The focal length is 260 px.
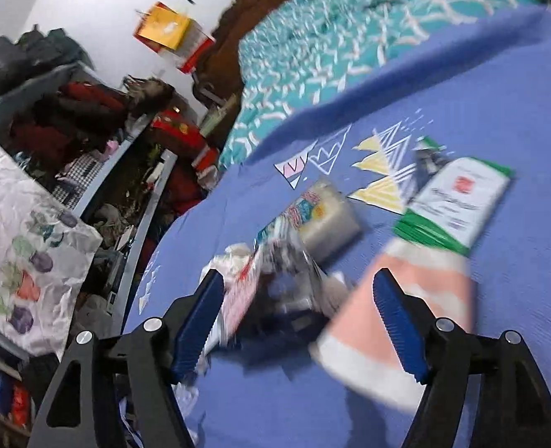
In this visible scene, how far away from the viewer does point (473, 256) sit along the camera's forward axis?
0.425 ft

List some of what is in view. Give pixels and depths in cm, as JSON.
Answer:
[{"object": "green-and-white packet", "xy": [456, 202], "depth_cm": 15.1}, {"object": "pink-and-white paper cup", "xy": [361, 323], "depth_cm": 12.1}]

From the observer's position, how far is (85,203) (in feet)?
3.58

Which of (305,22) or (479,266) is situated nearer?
(479,266)

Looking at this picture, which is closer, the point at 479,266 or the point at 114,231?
the point at 479,266

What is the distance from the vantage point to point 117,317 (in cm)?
89.5

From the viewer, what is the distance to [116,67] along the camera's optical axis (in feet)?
5.52

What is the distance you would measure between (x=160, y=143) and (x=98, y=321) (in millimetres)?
1468

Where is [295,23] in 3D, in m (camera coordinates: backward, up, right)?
(-1.227, 1.232, 0.091)

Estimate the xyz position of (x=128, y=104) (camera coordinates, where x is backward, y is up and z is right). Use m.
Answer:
(-1.596, 0.899, -1.163)

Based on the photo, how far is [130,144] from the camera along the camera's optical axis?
1.57 m

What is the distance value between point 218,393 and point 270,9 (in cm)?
219.6

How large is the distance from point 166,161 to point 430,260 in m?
2.00

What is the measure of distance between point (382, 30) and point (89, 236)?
1.29m

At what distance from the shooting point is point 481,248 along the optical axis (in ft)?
0.42

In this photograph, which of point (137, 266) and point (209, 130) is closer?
point (137, 266)

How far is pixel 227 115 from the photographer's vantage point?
68.47 inches

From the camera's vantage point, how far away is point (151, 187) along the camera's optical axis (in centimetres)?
151.9
